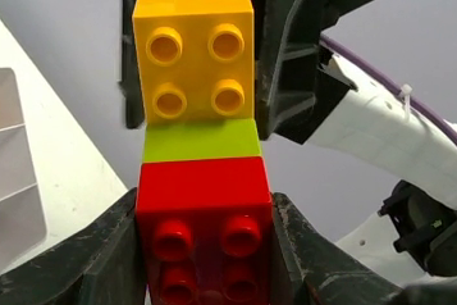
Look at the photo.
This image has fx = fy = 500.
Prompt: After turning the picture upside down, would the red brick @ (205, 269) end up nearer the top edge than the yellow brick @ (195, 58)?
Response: yes

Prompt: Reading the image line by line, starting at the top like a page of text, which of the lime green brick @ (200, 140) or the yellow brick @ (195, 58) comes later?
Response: the lime green brick

